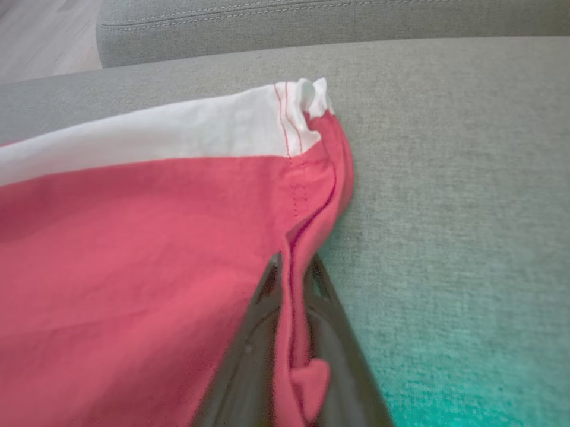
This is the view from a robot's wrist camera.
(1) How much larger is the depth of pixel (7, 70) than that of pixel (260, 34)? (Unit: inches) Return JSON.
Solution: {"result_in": 33.6}
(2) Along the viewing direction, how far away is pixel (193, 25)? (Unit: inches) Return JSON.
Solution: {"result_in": 13.3}
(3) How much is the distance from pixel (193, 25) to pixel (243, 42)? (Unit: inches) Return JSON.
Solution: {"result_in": 2.3}
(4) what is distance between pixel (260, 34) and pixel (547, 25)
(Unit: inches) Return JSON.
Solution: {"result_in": 11.0}
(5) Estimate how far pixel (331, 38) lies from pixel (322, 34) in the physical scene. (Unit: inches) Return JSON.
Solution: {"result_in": 0.4}
